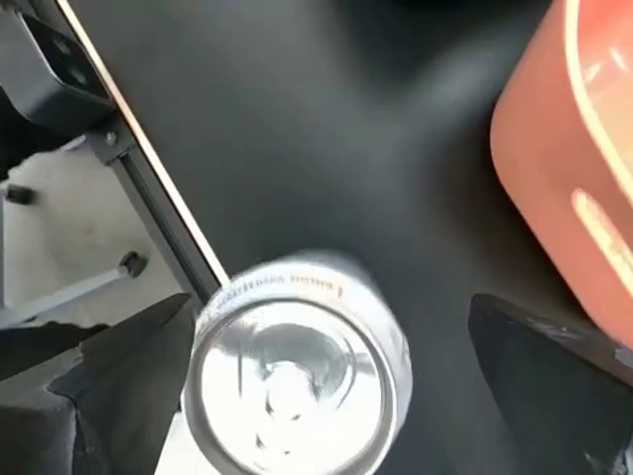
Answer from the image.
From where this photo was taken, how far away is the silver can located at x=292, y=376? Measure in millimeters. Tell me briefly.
The silver can located at x=292, y=376 lies at roughly 97 mm from the camera.

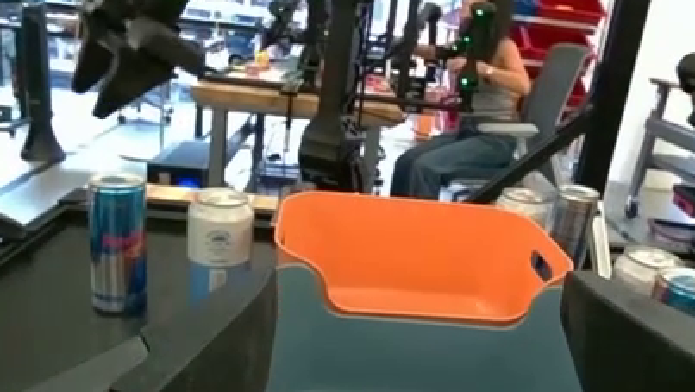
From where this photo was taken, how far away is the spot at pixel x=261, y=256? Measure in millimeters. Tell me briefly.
The spot at pixel x=261, y=256 lies at roughly 741 mm from the camera.

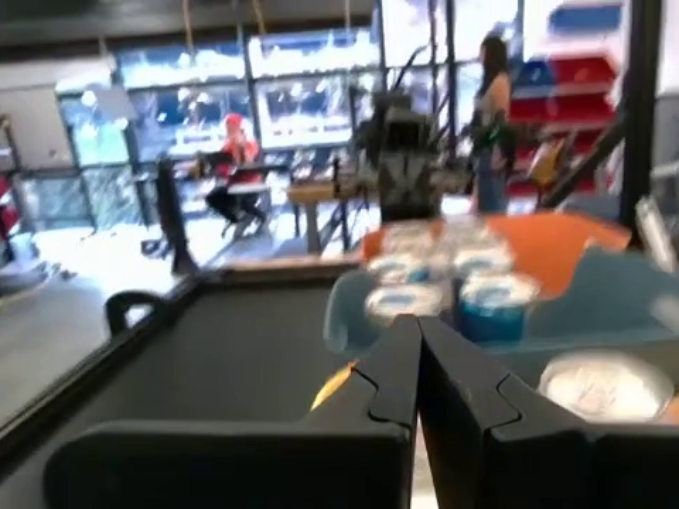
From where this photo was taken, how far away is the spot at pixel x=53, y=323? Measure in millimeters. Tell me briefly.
The spot at pixel x=53, y=323 lies at roughly 3294 mm from the camera.

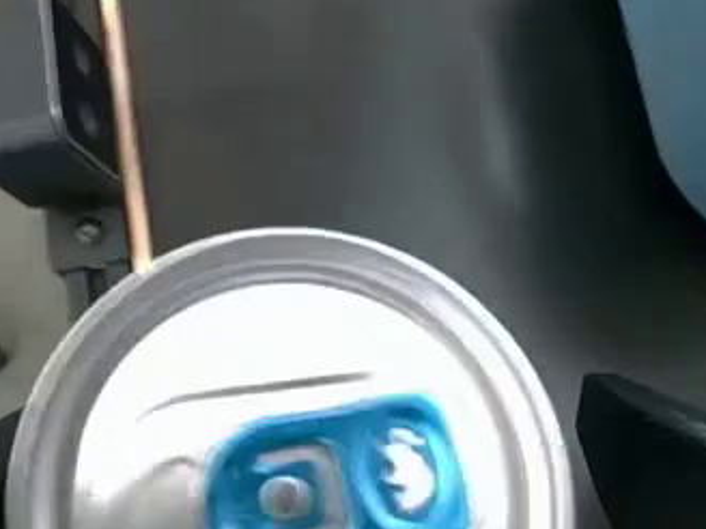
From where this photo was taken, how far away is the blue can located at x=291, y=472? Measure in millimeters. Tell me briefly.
The blue can located at x=291, y=472 lies at roughly 69 mm from the camera.

